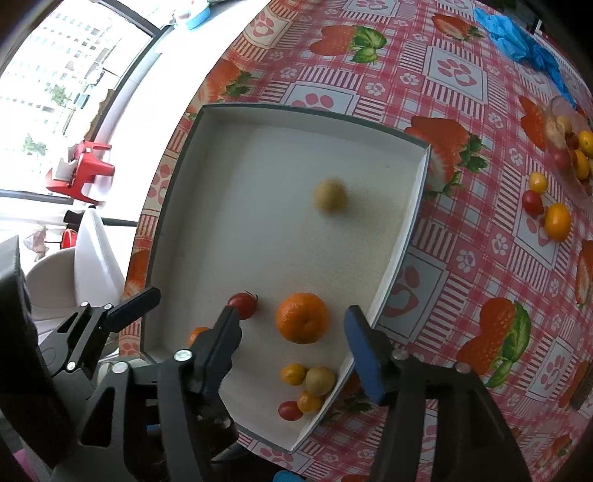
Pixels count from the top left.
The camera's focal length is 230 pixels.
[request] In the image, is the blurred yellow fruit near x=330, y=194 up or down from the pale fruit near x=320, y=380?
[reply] up
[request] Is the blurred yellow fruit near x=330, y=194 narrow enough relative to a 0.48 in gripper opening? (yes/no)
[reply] no
